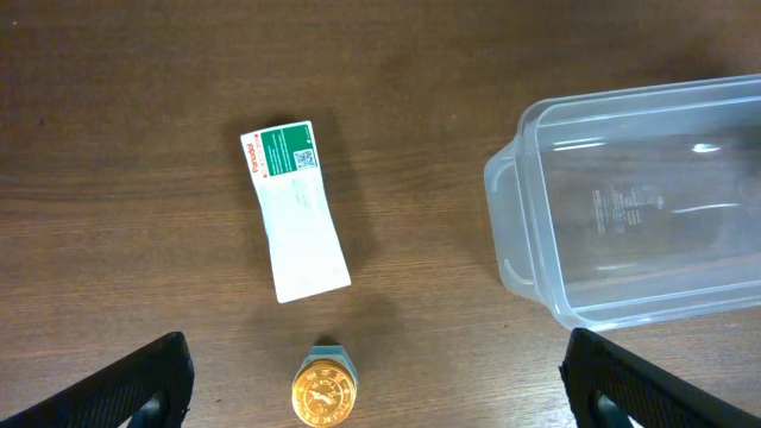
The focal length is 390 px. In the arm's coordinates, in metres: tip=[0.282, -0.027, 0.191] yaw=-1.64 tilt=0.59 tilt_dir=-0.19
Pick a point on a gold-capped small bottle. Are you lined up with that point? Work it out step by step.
Gold-capped small bottle: pixel (324, 389)
Going straight down, the gripper lands at: (359, 292)
Error right in the image: about -0.022 m
Error up in the image: about -0.055 m
Image right, in the arm's axes = (cos(yaw), sin(yaw)) = (cos(-1.64), sin(-1.64)) = (-0.069, -0.998)
Image up, in the arm's axes = (-sin(yaw), cos(yaw)) = (0.998, -0.069)
Move = error right * image right + error up * image up = -0.022 * (-0.069, -0.998) + (-0.055) * (0.998, -0.069) = (-0.053, 0.026) m
Target = tip + move = (0.282, -0.027) + (-0.053, 0.026) = (0.229, -0.001) m
Length of the move = sqrt((-0.053)^2 + 0.026^2) = 0.059 m
Lined up (within 0.02 m)? 0.059 >= 0.02, so no
